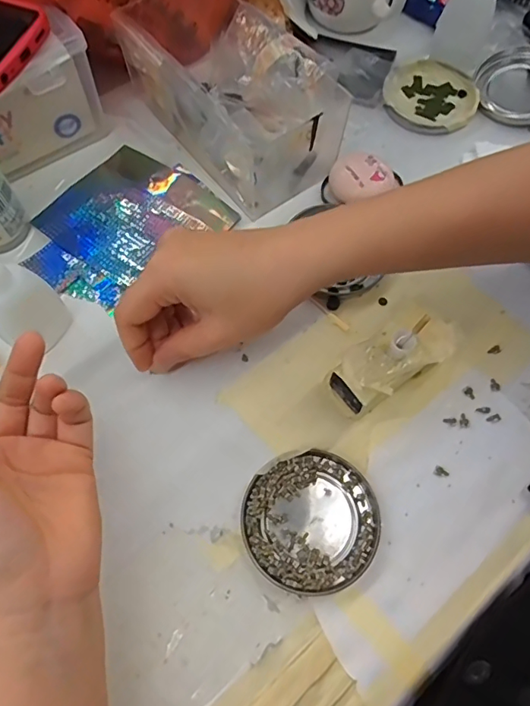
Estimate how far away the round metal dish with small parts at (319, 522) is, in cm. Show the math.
Edges: (310, 449), (310, 596)
Actual span ≈ 8.7 cm
Span in pixels = 596 - 449 = 147 px
Focal length ≈ 490 px
Distance from the camera = focal length × actual span / span in pixels = 490 × 8.7 / 147 = 29.0 cm
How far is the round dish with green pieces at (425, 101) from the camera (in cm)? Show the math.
Edges: (382, 95), (479, 95)
Actual span ≈ 8.5 cm
Span in pixels = 479 - 382 = 97 px
Distance from the camera = focal length × actual span / span in pixels = 490 × 8.5 / 97 = 42.9 cm
